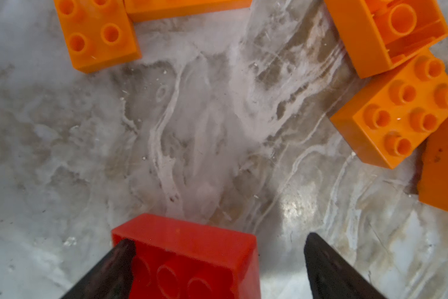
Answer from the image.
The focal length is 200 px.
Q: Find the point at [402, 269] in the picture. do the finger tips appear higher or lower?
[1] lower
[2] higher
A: [2] higher
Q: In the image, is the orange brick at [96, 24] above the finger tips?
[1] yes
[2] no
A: [1] yes
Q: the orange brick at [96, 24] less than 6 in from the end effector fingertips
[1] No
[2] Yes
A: [2] Yes
